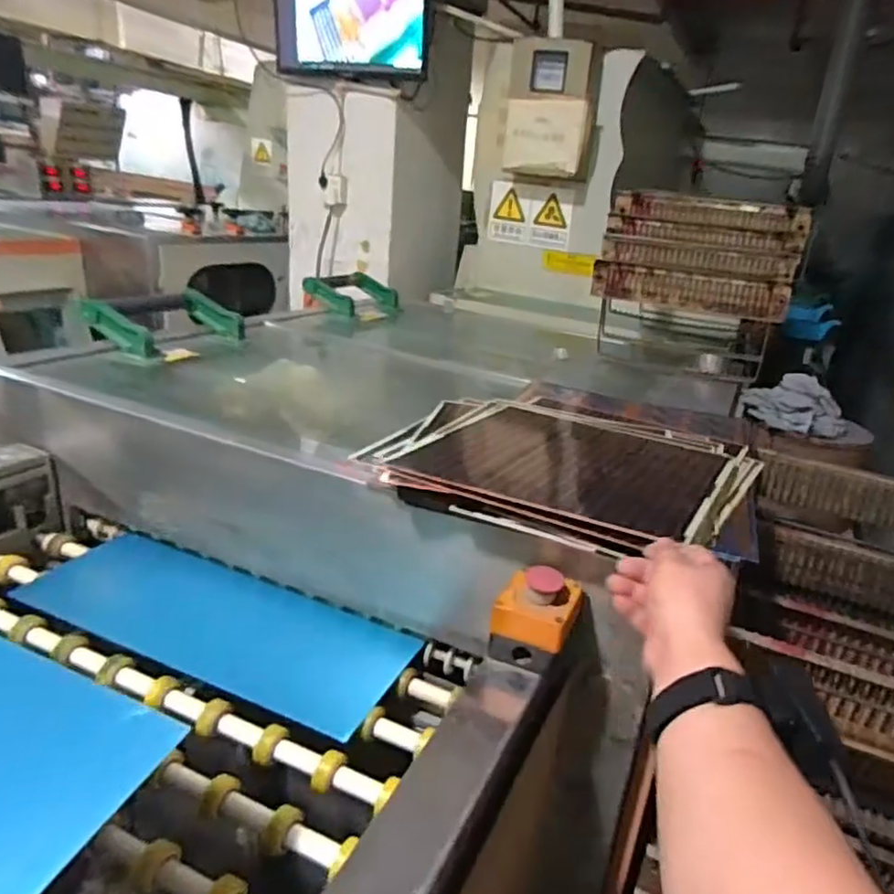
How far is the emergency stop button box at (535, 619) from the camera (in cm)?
63.1
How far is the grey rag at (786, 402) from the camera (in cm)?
128.0
